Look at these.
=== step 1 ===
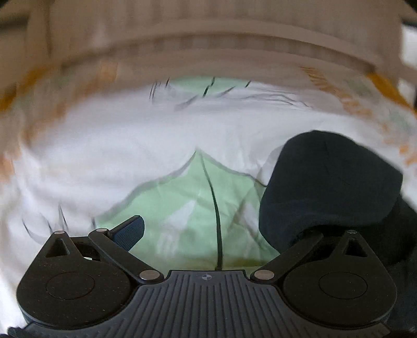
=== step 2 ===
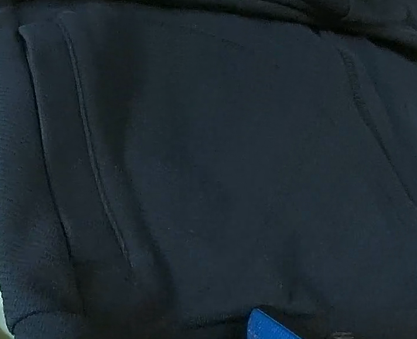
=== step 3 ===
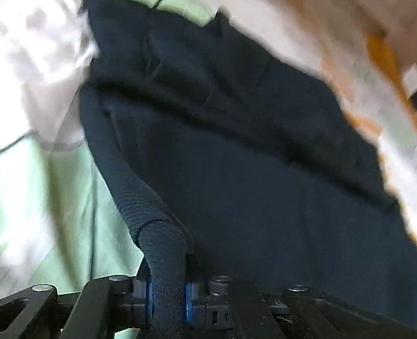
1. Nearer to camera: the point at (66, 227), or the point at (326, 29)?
point at (66, 227)
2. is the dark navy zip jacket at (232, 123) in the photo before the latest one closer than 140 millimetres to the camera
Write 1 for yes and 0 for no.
0
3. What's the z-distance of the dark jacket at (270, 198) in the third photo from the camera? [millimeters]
292
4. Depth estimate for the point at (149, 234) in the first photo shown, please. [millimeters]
155
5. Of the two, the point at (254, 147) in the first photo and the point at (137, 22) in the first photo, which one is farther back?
point at (137, 22) in the first photo
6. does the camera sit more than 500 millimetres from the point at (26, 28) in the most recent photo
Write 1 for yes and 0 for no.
0
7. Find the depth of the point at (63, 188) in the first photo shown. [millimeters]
199
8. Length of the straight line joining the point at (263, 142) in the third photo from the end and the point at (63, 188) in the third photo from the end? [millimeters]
271
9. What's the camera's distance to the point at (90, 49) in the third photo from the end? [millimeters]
653
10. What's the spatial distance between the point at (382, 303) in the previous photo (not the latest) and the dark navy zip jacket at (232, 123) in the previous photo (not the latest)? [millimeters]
104
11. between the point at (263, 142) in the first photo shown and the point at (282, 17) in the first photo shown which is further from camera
point at (282, 17) in the first photo shown
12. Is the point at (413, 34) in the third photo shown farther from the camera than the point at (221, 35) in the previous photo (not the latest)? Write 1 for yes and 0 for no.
1
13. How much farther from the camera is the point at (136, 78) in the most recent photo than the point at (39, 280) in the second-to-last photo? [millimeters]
164
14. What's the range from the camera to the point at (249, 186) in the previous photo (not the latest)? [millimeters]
178
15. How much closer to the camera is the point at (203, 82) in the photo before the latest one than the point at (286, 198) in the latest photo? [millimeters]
92
